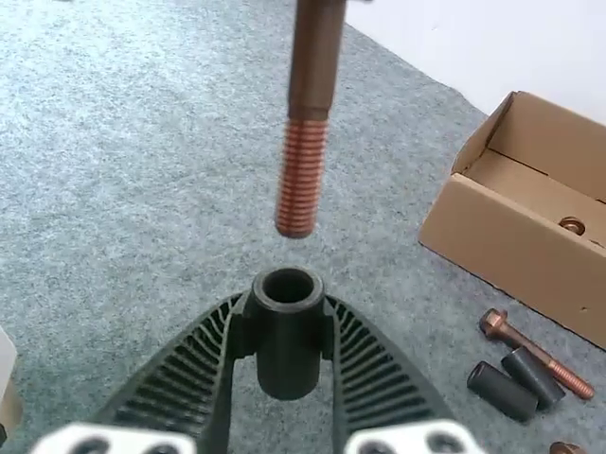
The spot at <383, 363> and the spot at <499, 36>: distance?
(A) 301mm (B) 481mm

B

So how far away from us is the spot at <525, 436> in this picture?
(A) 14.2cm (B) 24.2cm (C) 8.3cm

B

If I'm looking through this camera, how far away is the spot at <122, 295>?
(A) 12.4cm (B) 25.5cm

B

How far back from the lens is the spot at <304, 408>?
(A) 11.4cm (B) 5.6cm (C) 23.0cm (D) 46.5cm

C

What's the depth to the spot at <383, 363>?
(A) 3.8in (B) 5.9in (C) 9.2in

A

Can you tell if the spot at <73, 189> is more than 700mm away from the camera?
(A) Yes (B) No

B

